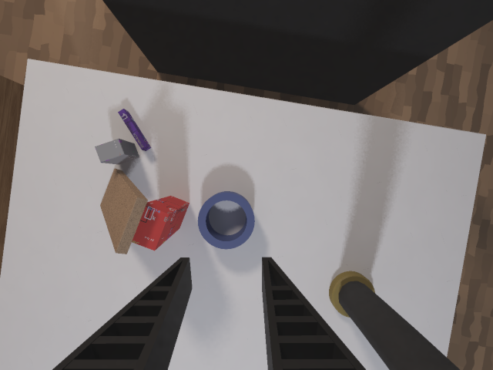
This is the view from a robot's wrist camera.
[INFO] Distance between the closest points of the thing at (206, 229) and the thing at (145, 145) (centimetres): 15.3 cm
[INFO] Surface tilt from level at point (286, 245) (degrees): 0°
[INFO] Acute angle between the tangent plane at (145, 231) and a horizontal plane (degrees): 0°
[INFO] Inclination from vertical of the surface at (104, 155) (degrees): 90°
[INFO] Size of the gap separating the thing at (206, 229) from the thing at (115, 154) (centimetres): 16.0 cm
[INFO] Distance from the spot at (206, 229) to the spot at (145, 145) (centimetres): 19.8 cm
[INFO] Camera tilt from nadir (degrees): 3°
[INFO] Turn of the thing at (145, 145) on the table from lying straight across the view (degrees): 58°
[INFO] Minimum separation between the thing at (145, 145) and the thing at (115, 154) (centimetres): 1.1 cm
